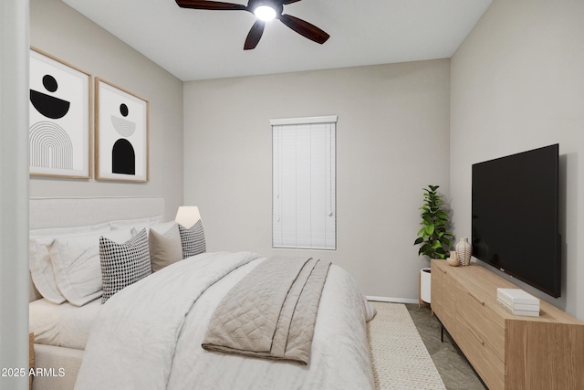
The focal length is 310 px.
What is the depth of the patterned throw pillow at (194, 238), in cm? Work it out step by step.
Endpoints: (198, 219), (203, 253)
True size ≈ 31.9 cm
Apparent size = √((203 − 198)² + (253 − 219)²) = 34 px
Depth = focal length × true size / apparent size = 310 × 31.9 / 34 = 290.9 cm
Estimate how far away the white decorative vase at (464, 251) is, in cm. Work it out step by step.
Endpoints: (463, 237), (463, 265)
True size ≈ 25.1 cm
Apparent size = 265 − 237 = 28 px
Depth = focal length × true size / apparent size = 310 × 25.1 / 28 = 277.9 cm
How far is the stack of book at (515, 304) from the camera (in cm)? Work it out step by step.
Endpoints: (496, 300), (540, 303)
True size ≈ 23.4 cm
Apparent size = √((540 − 496)² + (303 − 300)²) = 44 px
Depth = focal length × true size / apparent size = 310 × 23.4 / 44 = 164.9 cm
